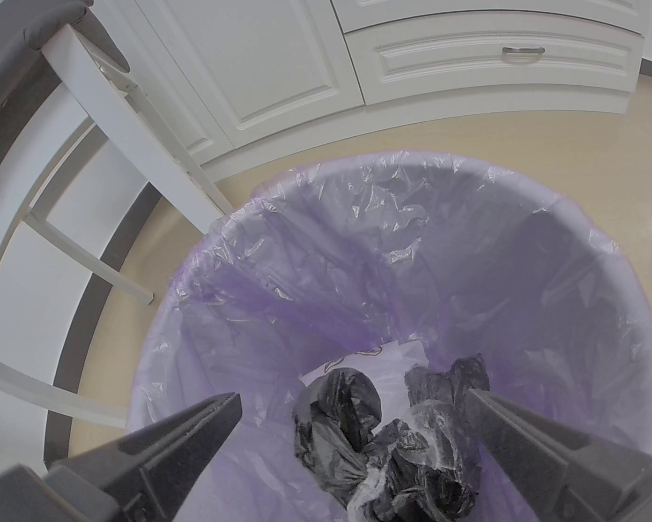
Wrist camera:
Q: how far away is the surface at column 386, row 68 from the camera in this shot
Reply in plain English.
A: The range from the camera to the surface at column 386, row 68 is 0.467m.
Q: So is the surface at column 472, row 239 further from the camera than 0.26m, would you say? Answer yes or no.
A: No
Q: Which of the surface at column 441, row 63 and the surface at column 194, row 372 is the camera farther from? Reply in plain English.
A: Given the surface at column 441, row 63 and the surface at column 194, row 372, the farther one from the lens is the surface at column 441, row 63.
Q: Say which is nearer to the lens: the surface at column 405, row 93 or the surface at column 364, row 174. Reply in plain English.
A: In the depth comparison of the surface at column 405, row 93 and the surface at column 364, row 174, the closer one is the surface at column 364, row 174.
